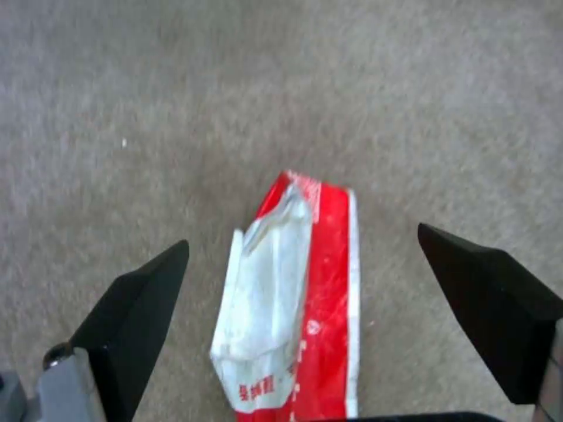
Depth to point (x=302, y=134), please. Tell me briefly.
Answer: That's 26.2 cm.
how far away is point (x=85, y=227) from the camera in this shot
Tell me briefly.
Answer: 20.2 cm or so.
Say which is more distant from the camera: point (x=391, y=138) or point (x=325, y=339). Tell me briefly.
Answer: Point (x=391, y=138) is further.
Which is closer to where the photo was taken from, point (x=80, y=135) or point (x=282, y=74)? Tell me briefly.
Answer: Pretty sure it's point (x=80, y=135).
Depth of point (x=58, y=181) from the viewer? Tell me briefly.
Answer: The depth is 20.8 cm.
